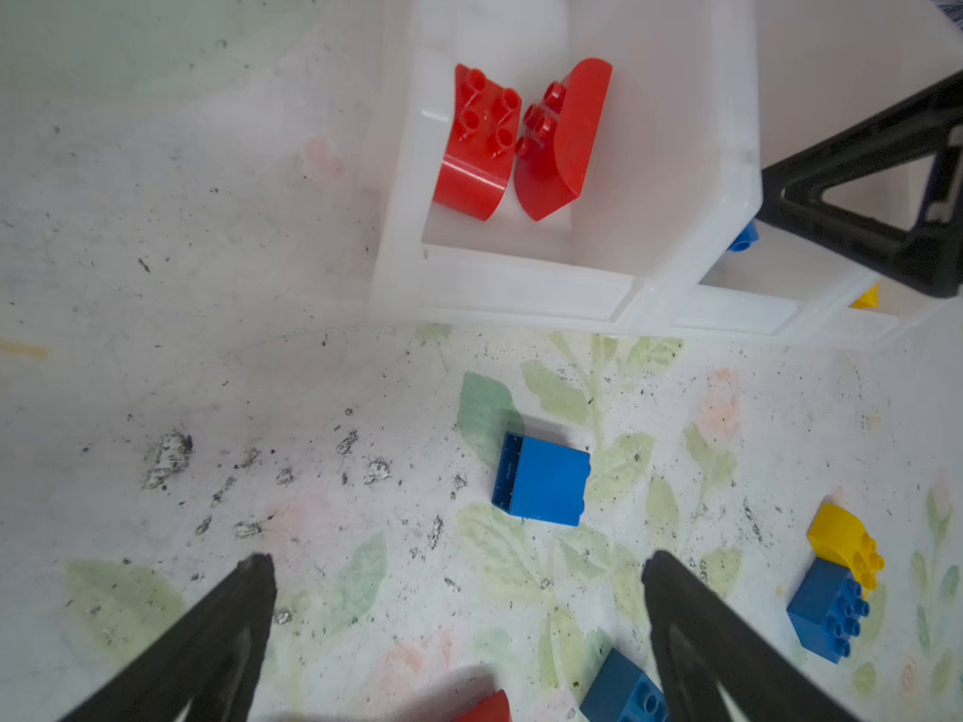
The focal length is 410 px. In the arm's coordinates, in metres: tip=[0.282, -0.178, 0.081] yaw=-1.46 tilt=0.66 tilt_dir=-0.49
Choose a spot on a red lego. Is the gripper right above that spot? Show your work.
Red lego: at (478, 156)
Going straight down, the gripper lands at: (391, 497)
Error right in the picture ~ 0.029 m
Error up in the picture ~ 0.128 m
Picture right, in the arm's axes = (cos(yaw), sin(yaw)) = (cos(-1.46), sin(-1.46)) = (0.111, -0.994)
Picture up, in the arm's axes = (-sin(yaw), cos(yaw)) = (0.994, 0.111)
Move = error right * picture right + error up * picture up = 0.029 * (0.111, -0.994) + 0.128 * (0.994, 0.111) = (0.130, -0.015) m
Goal = tip + move = (0.282, -0.178) + (0.130, -0.015) = (0.412, -0.193) m
Distance to move = sqrt(0.130**2 + (-0.015)**2) = 0.131 m
Lined up (within 0.02 m)? 0.131 >= 0.02, so no
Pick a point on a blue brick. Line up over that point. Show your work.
Blue brick: at (542, 477)
Going straight down, the gripper lands at: (391, 497)
Error right in the picture ~ 0.062 m
Error up in the picture ~ 0.005 m
Picture right, in the arm's axes = (cos(yaw), sin(yaw)) = (cos(-1.46), sin(-1.46)) = (0.111, -0.994)
Picture up, in the arm's axes = (-sin(yaw), cos(yaw)) = (0.994, 0.111)
Move = error right * picture right + error up * picture up = 0.062 * (0.111, -0.994) + 0.005 * (0.994, 0.111) = (0.012, -0.061) m
Goal = tip + move = (0.282, -0.178) + (0.012, -0.061) = (0.294, -0.239) m
Distance to move = sqrt(0.012**2 + (-0.061)**2) = 0.062 m
Already lined up (within 0.02 m)? 0.062 >= 0.02, so no
